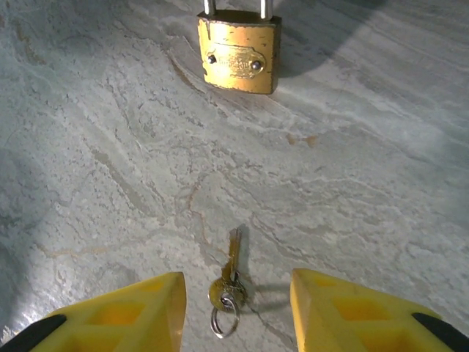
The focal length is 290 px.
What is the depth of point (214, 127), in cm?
12.4
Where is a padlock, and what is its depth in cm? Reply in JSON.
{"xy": [239, 40], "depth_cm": 9.8}
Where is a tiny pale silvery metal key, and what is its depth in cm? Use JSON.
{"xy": [227, 292], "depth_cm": 11.7}
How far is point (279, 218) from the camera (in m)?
0.115
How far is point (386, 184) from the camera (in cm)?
10.4
